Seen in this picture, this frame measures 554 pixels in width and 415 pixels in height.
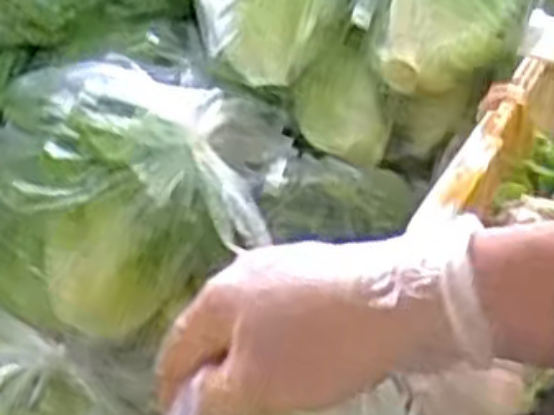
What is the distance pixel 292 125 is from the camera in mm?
913

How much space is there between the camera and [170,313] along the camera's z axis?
0.851 meters

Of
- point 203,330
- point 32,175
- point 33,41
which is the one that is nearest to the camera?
point 203,330

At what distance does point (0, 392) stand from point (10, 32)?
11.51 inches

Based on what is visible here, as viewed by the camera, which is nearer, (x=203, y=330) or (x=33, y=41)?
(x=203, y=330)

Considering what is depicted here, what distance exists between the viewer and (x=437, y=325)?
39.9 centimetres

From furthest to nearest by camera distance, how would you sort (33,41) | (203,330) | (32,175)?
(33,41) > (32,175) > (203,330)

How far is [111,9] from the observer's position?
0.952 meters

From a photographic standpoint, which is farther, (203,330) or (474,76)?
(474,76)

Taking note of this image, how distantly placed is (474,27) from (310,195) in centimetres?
19.3

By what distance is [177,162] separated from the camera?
2.692ft

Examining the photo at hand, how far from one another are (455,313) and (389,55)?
0.497 m

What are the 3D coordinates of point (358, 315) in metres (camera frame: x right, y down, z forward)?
(0.029, 0.039, 0.401)

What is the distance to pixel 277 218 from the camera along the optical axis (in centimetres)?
83.5

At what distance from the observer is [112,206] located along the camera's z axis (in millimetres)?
813

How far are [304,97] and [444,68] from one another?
0.383 ft

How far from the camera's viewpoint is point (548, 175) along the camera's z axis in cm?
71.6

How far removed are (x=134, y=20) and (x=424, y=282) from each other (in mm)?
616

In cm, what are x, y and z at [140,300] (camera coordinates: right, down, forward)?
(-10.0, 6.8, 84.2)

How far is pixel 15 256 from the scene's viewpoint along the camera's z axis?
35.42 inches

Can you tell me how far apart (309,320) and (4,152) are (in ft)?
1.788

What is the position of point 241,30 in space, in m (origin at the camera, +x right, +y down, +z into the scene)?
(-0.028, -0.142, 0.891)

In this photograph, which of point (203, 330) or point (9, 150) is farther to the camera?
point (9, 150)
